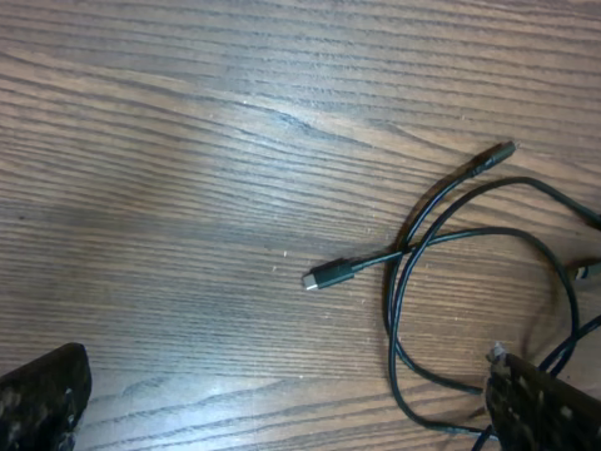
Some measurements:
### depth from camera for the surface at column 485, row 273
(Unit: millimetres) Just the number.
279

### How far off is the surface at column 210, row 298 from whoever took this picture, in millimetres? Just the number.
236

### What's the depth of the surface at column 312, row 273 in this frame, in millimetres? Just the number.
247

